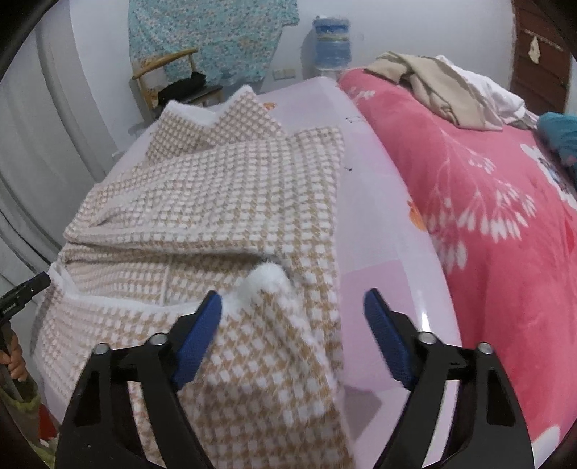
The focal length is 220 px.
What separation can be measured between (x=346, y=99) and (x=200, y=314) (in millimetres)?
446

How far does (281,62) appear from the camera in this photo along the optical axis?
4.469 ft

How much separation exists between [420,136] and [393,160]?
0.192ft

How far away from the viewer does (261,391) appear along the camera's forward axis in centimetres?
11.5

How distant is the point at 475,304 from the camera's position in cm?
12.8

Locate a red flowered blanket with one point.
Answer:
[488,216]

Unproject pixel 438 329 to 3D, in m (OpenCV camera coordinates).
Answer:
(0.111, 0.070, 0.127)

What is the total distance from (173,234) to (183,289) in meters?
0.049

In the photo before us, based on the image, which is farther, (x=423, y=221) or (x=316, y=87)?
(x=316, y=87)

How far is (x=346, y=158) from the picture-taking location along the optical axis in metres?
0.253

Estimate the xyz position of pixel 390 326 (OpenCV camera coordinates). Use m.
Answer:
(0.043, 0.038, 0.081)

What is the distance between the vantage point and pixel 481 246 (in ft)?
0.468

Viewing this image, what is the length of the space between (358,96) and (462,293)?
1.384 ft

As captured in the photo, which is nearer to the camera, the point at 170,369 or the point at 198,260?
the point at 170,369

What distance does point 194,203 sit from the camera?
8.78 inches

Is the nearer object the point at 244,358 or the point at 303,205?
the point at 244,358

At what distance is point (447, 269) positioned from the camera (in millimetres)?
166

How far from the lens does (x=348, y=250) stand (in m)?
0.179
